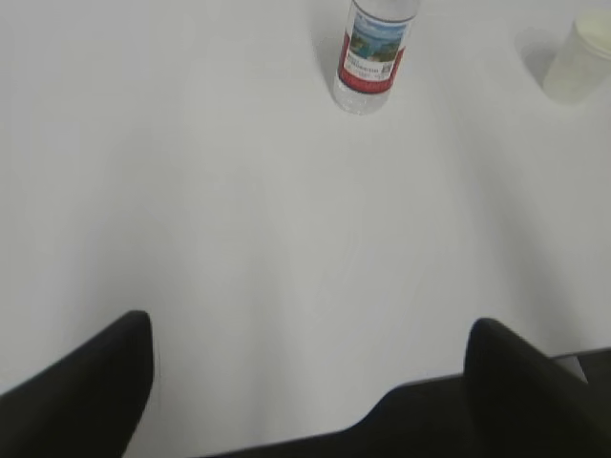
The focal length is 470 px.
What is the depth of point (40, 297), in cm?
38.0
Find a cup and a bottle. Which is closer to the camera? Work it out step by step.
Cup: at (579, 67), depth ~ 51.2 cm
Bottle: at (378, 26), depth ~ 42.3 cm
Compare the depths: 42.3 < 51.2
Closer: bottle
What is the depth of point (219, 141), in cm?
48.1
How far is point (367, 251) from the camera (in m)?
0.431
